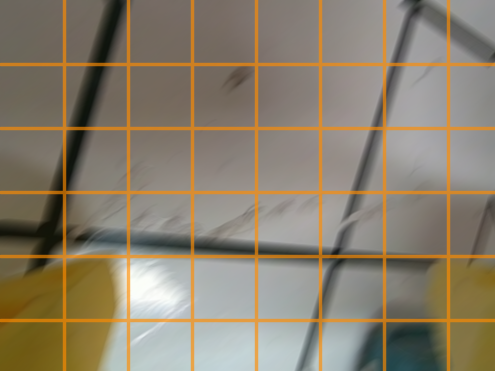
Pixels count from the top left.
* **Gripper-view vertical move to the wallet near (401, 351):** Down.
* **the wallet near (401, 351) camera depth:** 16.6 cm.
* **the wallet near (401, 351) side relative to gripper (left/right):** Right.
